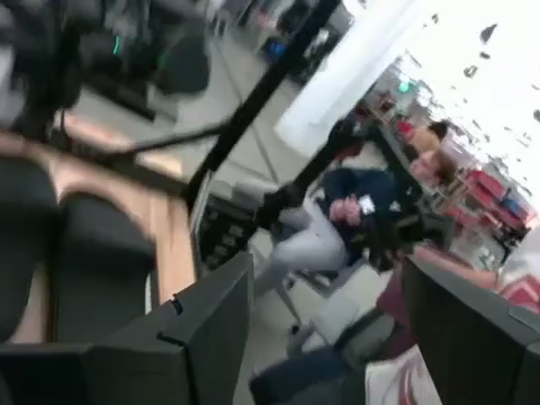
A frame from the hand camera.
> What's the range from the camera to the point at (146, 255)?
0.430 m.
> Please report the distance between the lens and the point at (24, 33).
0.356 m.
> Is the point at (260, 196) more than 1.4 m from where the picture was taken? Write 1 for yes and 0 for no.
0
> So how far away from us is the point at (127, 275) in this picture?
0.409 m.
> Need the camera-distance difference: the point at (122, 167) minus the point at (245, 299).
0.712 m.
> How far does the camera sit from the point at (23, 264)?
0.357 m.
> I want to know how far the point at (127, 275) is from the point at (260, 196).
0.697 m.
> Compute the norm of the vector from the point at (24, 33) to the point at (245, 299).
0.390 m.
